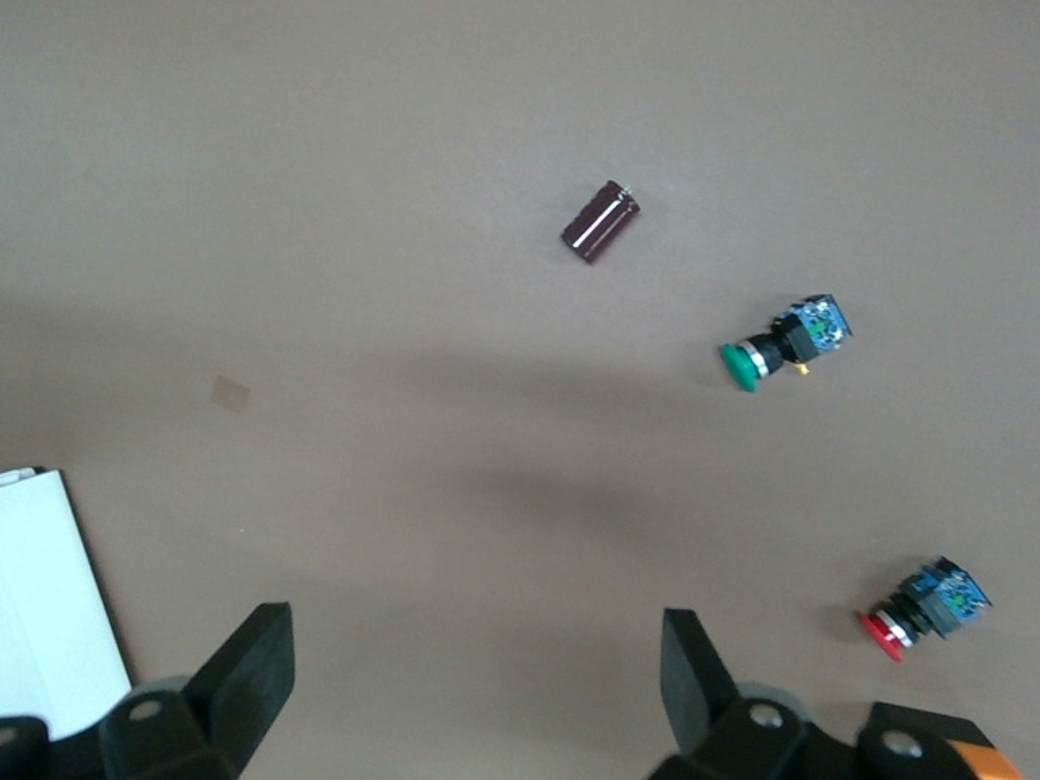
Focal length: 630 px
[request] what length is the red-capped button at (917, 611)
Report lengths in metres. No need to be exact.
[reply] About 0.08m
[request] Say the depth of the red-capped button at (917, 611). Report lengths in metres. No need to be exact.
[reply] About 0.45m
